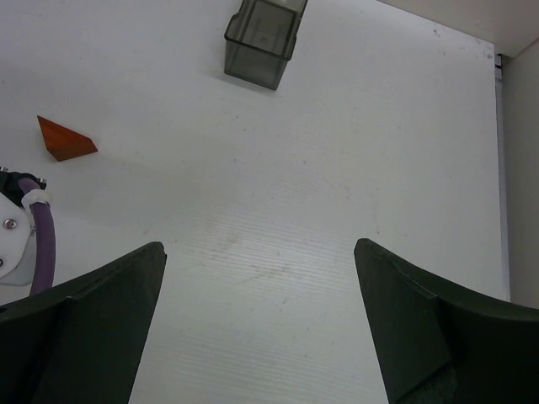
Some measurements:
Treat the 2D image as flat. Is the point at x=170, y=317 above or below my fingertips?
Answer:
below
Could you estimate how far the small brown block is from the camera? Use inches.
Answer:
13.1 in
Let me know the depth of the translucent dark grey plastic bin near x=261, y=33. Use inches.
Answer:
17.5 in
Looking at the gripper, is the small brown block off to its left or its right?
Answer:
left
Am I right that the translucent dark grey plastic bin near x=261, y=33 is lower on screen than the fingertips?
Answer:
no
